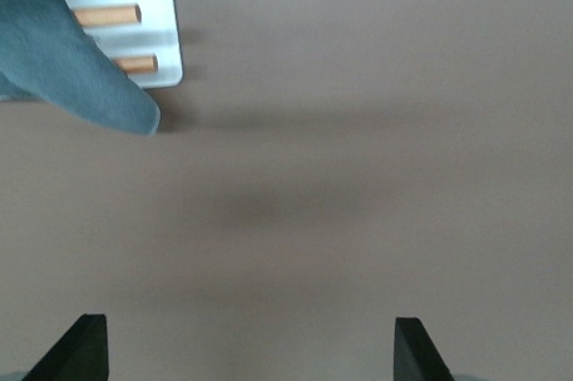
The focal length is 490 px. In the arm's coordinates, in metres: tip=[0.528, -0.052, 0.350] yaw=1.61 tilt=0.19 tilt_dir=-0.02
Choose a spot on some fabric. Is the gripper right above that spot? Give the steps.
Fabric: pixel (5, 36)
Going straight down, the gripper lands at: (276, 108)
Gap right in the image ≈ -0.193 m
Gap up in the image ≈ 0.087 m
Image right, in the arm's axes = (cos(yaw), sin(yaw)) = (cos(1.61), sin(1.61)) = (-0.039, 0.999)
Image up, in the arm's axes = (-sin(yaw), cos(yaw)) = (-0.999, -0.039)
Move = gap right · image right + gap up · image up = -0.193 · (-0.039, 0.999) + 0.087 · (-0.999, -0.039) = (-0.079, -0.196) m
Target = tip + move = (0.528, -0.052) + (-0.079, -0.196) = (0.449, -0.248) m
Length of the move = √((-0.079)² + (-0.196)²) = 0.211 m
Lined up (within 0.02 m)? 0.211 ≥ 0.02, so no
